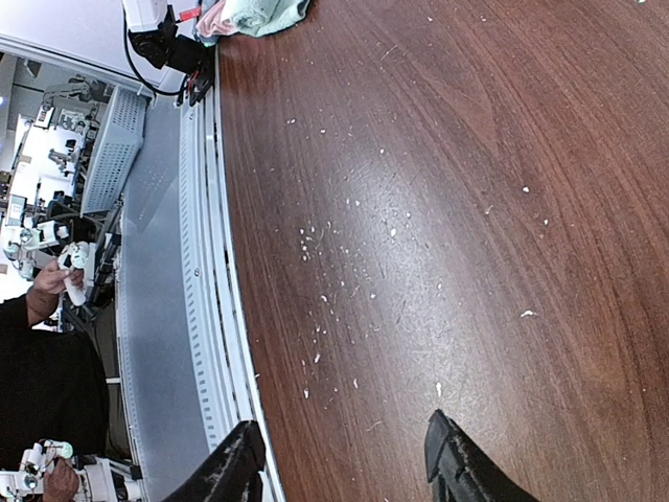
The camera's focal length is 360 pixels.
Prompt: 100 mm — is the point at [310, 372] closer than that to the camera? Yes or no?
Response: No

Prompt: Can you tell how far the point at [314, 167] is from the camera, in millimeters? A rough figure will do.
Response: Approx. 297 mm

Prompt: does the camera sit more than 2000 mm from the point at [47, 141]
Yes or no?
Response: Yes

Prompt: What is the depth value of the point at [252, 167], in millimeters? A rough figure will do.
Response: Approx. 366 mm

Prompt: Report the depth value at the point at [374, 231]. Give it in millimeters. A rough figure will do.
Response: Approx. 243 mm

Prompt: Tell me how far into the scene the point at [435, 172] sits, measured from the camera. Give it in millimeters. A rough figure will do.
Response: Approx. 216 mm

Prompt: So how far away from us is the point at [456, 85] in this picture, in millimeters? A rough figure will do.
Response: Approx. 211 mm

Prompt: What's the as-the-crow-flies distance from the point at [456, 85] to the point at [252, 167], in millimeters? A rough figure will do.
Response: Approx. 232 mm

